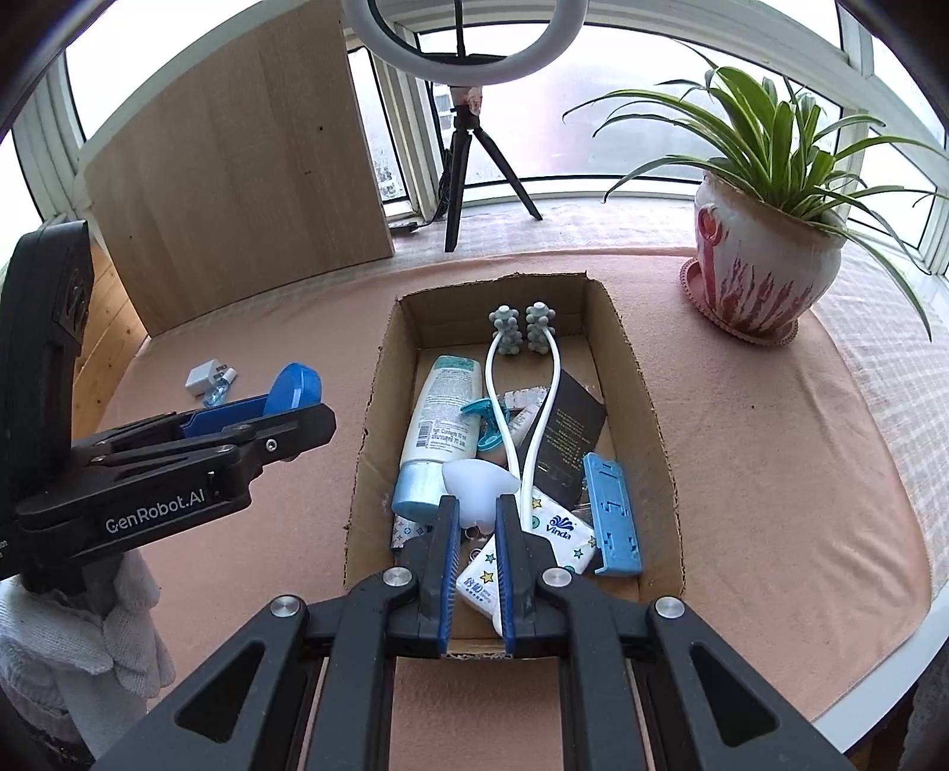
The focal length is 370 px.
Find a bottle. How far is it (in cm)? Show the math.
Position in the image: (443, 435)
Edges: (408, 430), (476, 450)
Size in the image = √((476 - 408)² + (450 - 430)²) = 71 px
True size ≈ 4.6 cm
Distance = focal length × true size / size in the image = 370 × 4.6 / 71 = 24.0 cm
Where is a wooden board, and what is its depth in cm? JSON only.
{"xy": [238, 183], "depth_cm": 35.7}
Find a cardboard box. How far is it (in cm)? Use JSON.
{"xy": [446, 319], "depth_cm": 31.0}
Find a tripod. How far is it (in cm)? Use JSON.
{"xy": [466, 121], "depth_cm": 34.3}
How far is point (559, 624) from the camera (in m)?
0.067
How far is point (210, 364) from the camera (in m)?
0.364
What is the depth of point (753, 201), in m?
0.186
